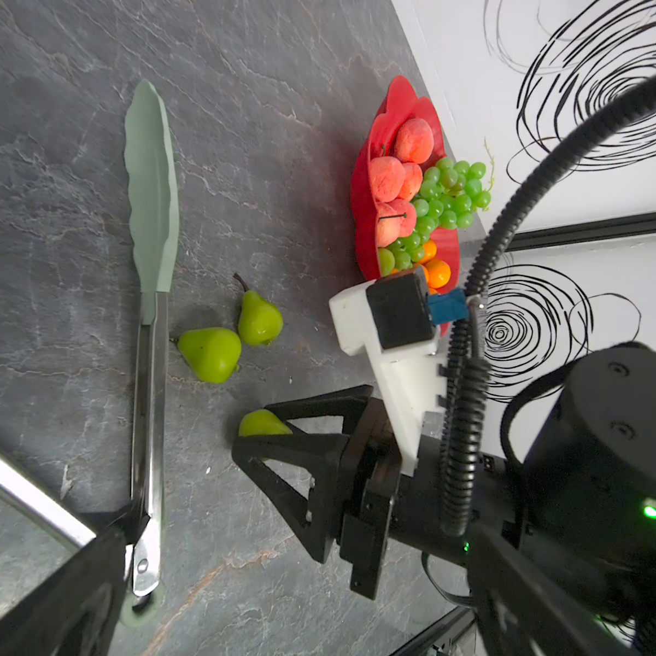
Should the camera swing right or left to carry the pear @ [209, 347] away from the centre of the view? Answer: Right
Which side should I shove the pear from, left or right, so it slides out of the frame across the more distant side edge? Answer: Left
